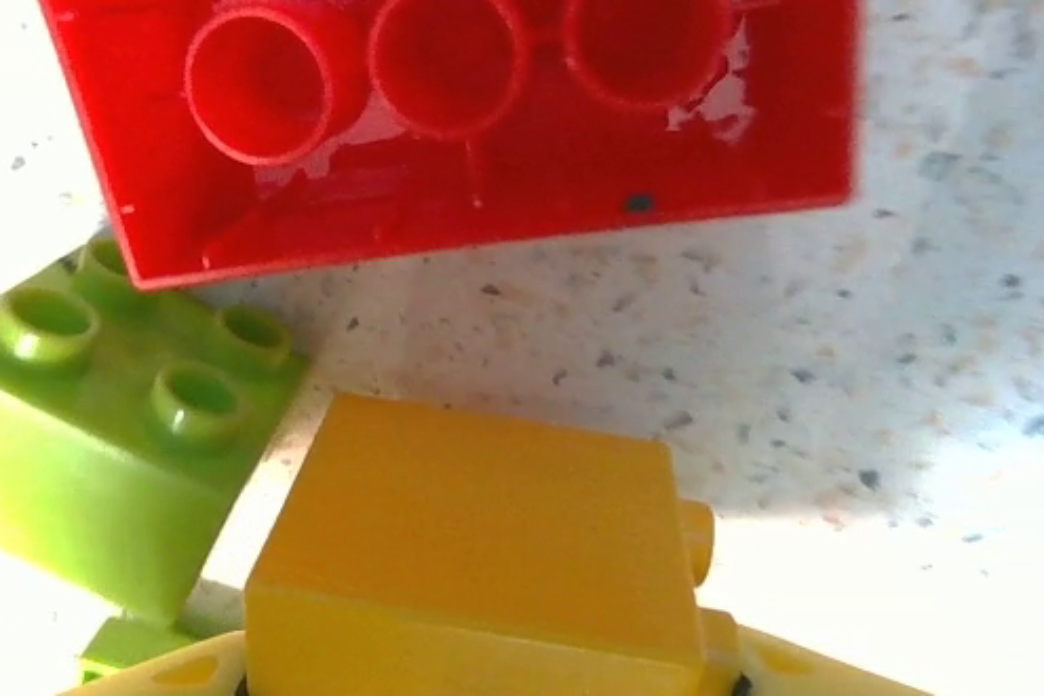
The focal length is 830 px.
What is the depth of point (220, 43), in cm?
6.8
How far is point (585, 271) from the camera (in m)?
0.096
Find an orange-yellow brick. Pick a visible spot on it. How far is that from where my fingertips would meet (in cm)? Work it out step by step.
Where the fingertips would meet: pixel (477, 673), depth: about 9.3 cm
Orange-yellow brick: pixel (477, 648), depth: about 6.7 cm
Ahead = object depth - fingertip depth = 6.7 - 9.3 = -2.6 cm
Right of the fingertips: about 0.0 cm
Down from the fingertips: about -1.2 cm
Distance = sqrt(ahead^2 + right^2 + down^2) = sqrt((-2.6)^2 + 0.0^2 + (-1.2)^2) = 2.9 cm
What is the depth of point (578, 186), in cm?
7.6
